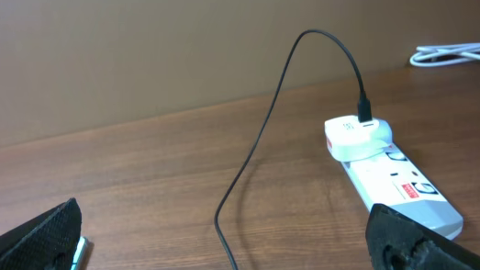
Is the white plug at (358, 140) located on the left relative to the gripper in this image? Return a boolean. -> False
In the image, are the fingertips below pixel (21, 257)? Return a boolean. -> False
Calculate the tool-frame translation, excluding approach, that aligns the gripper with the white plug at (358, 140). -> 14.8 cm to the right, 9.8 cm down
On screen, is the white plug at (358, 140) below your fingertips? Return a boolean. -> False
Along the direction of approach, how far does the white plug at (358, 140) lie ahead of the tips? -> Approx. 21.6 cm
